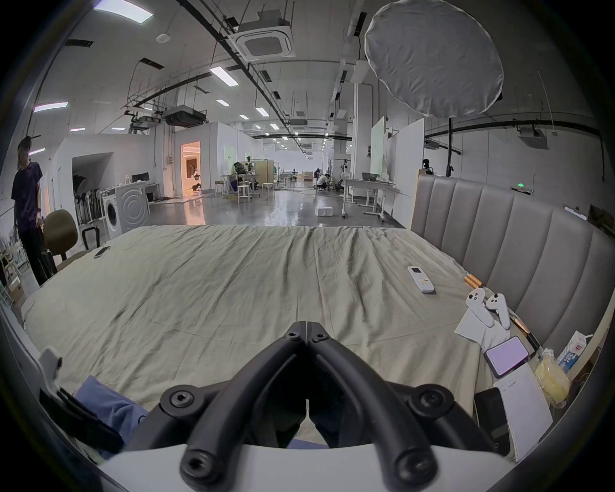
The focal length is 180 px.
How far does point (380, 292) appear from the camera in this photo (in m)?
0.457

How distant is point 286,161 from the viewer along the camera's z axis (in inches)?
262.21

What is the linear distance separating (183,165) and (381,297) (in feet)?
27.241

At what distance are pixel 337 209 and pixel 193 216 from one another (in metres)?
3.210

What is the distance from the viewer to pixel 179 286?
433 millimetres

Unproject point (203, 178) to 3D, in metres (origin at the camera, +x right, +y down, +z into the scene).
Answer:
(-4.151, -2.687, 6.139)

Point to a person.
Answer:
[28, 206]

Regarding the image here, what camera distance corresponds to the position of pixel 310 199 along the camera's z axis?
5069mm

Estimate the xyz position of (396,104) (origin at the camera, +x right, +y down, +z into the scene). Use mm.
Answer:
(3203, -5135, 4776)

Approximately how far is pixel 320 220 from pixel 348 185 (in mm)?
888

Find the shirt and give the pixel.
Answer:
(107,398)

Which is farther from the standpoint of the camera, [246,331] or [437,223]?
[437,223]

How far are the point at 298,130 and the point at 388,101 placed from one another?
3.827 m

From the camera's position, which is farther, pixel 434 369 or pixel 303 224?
pixel 303 224

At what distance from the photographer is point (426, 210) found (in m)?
0.830

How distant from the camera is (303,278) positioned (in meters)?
0.519

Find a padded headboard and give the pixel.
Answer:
(500,239)

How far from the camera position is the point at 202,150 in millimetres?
5710

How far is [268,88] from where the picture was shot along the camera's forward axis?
5.344 meters
